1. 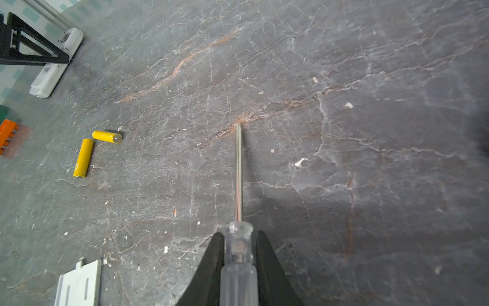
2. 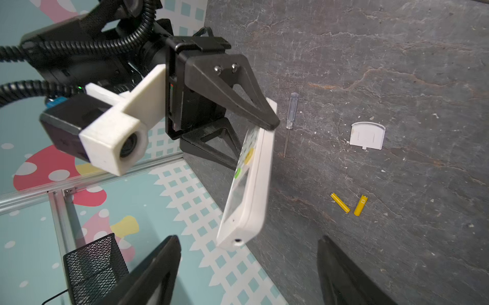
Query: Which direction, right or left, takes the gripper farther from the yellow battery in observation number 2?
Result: left
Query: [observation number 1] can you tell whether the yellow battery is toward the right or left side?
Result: left
